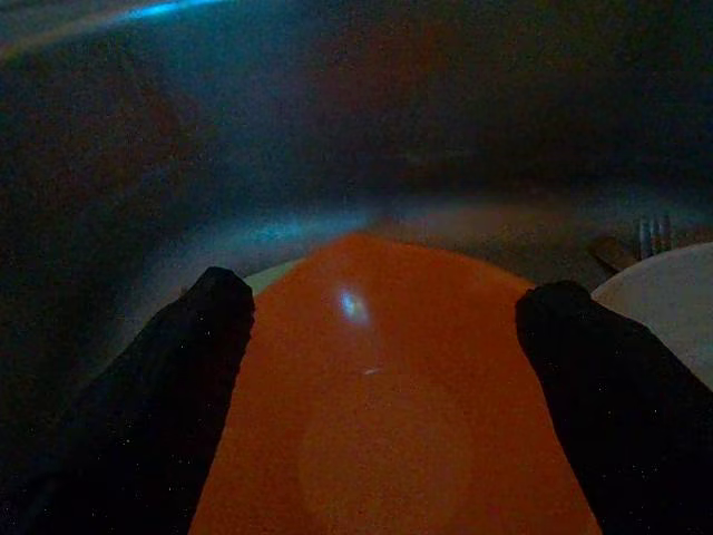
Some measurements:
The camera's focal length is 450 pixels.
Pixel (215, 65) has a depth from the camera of 24.0 centimeters.
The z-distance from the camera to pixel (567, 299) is 8.8 centimeters.
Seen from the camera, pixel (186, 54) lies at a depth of 23.4 centimeters.
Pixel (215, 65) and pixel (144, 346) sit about 20.8 centimeters from each other.
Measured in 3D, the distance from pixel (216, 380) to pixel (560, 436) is 6.5 centimeters.
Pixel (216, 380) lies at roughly 8.2 centimeters from the camera.
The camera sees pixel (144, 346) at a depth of 7.3 centimeters.
